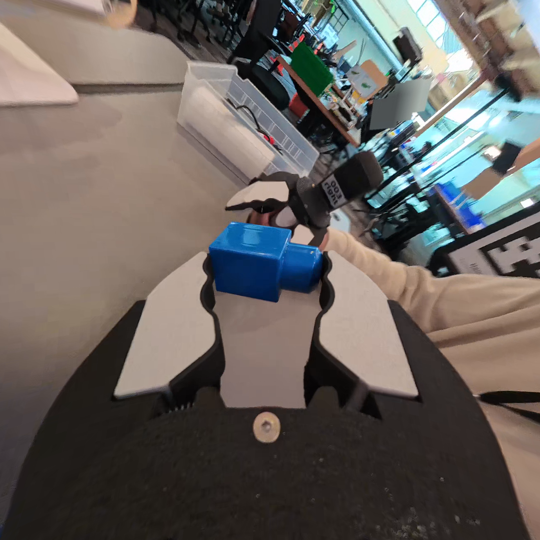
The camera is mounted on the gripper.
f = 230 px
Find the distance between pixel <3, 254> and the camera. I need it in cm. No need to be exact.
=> 19 centimeters.
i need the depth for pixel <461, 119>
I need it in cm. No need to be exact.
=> 494 centimeters.
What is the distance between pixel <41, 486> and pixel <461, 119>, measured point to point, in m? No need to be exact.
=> 7.27 meters.
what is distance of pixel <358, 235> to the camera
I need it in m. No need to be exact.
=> 2.80 meters.
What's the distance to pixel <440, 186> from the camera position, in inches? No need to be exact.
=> 107 inches.
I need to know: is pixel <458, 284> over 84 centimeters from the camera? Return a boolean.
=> False
